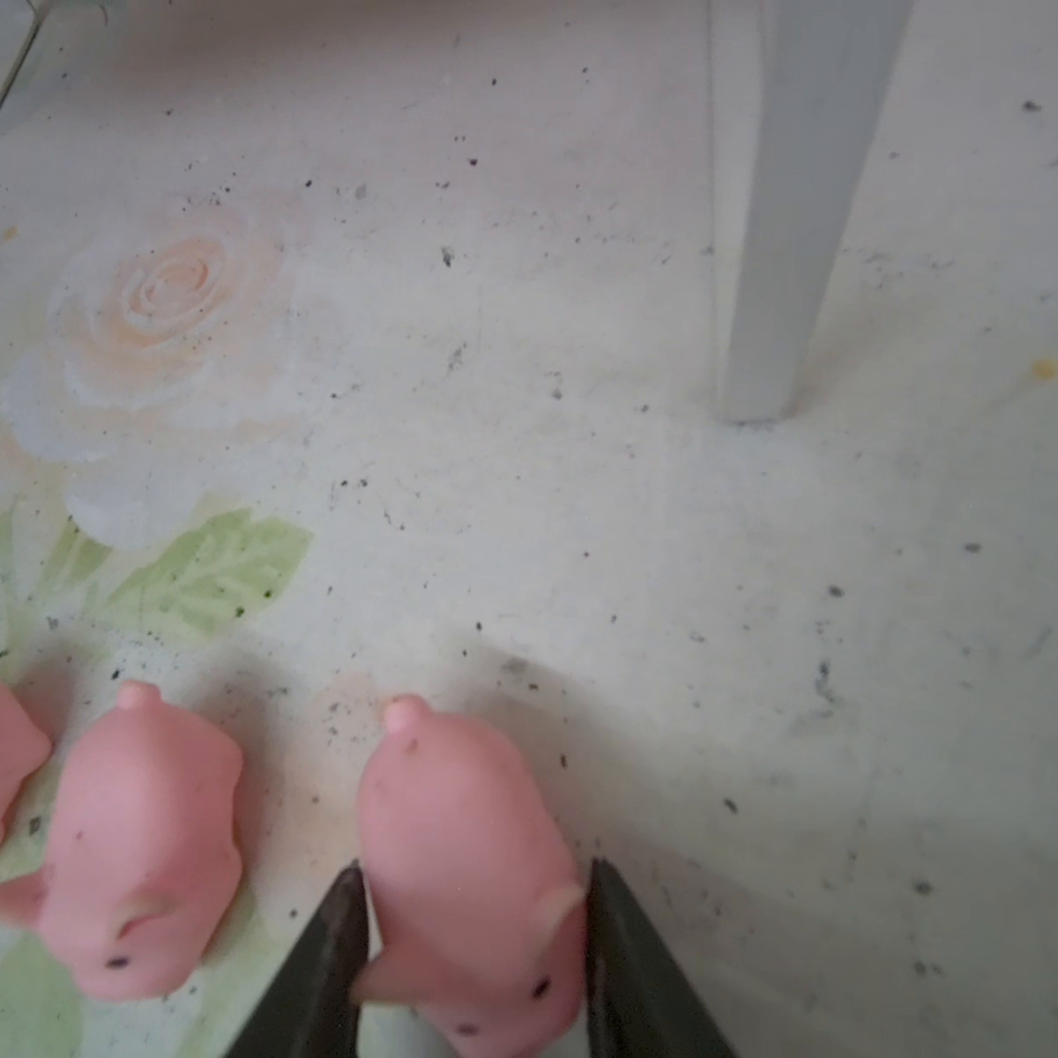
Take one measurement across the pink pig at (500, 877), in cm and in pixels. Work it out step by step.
Real size: about 3.2 cm
Edge pixels: (365, 875), (580, 879)
Size in pixels = sqrt((580 - 365)^2 + (879 - 875)^2) = 215 px
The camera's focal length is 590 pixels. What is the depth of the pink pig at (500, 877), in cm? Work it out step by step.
Depth = focal length * real size / size in pixels = 590 * 3.2 / 215 = 8.8 cm
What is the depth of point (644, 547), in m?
0.116
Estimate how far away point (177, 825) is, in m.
0.103
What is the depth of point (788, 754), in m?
0.099
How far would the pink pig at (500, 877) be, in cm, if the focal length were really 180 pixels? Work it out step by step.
Depth = focal length * real size / size in pixels = 180 * 3.2 / 215 = 2.7 cm
